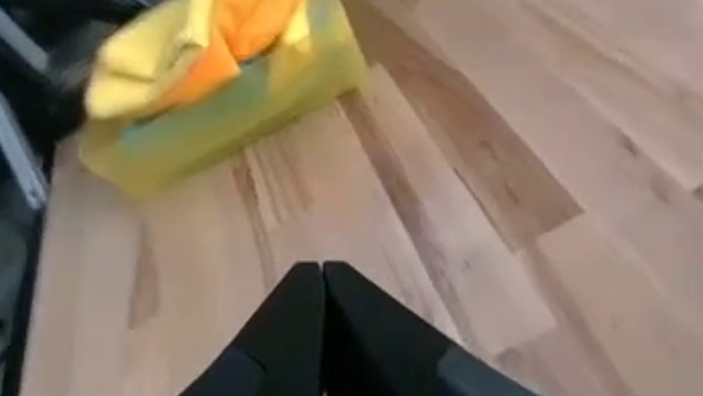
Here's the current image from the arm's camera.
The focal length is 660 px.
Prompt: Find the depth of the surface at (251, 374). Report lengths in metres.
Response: 0.067

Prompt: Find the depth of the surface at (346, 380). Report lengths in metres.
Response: 0.086

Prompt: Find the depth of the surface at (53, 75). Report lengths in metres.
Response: 0.738

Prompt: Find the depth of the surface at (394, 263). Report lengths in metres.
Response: 0.397

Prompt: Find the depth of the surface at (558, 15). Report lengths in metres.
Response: 0.478

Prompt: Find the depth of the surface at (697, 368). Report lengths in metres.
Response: 0.291

